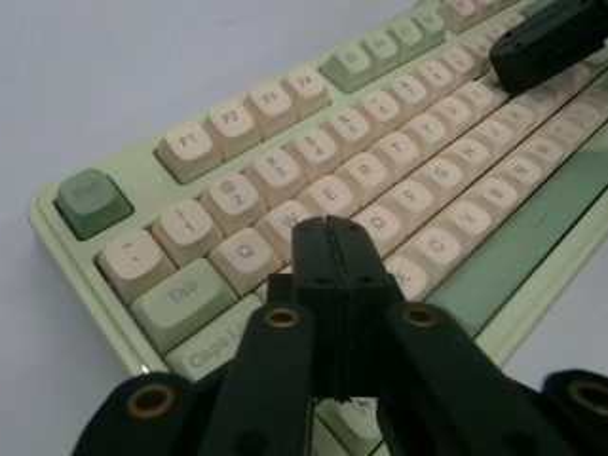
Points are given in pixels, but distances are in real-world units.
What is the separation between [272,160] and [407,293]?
0.065 meters

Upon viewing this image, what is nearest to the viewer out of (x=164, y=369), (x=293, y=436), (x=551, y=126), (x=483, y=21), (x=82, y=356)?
(x=293, y=436)

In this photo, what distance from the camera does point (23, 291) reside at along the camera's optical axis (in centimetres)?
14.5

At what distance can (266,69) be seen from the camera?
0.234m

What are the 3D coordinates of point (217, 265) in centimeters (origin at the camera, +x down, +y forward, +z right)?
(1.2, 13.0, -2.8)

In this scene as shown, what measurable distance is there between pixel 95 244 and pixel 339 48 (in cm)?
13.6

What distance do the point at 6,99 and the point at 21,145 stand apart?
0.035m

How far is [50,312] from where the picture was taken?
14.2 centimetres

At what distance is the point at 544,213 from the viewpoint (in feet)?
0.516

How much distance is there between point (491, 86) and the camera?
196mm

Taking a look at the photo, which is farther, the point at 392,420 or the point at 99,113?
the point at 99,113

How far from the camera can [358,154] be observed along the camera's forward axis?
16.0 cm

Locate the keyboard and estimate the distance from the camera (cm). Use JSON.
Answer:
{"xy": [411, 160], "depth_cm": 16.4}

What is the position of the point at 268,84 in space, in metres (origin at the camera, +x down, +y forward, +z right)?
(-0.057, 0.164, -0.014)

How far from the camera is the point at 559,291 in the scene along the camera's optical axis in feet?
0.488

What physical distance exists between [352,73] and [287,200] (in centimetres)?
7.2

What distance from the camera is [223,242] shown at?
13.1 centimetres
